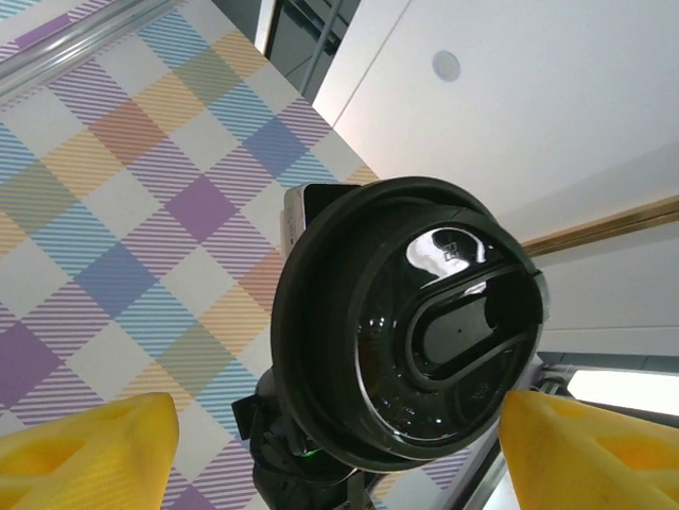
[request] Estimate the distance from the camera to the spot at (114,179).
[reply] Depth: 0.675 meters.
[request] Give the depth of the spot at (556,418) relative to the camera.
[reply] Somewhere near 0.077 meters.
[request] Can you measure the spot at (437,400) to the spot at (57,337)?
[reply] ~0.668 meters
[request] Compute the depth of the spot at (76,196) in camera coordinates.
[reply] Looks like 0.655 meters.
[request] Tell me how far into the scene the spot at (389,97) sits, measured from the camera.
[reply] 2.245 meters, roughly.
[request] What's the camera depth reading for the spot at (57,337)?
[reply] The depth is 0.614 meters.
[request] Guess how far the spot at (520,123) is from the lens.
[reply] Maybe 1.804 meters.
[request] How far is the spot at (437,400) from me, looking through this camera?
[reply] Approximately 0.117 meters.
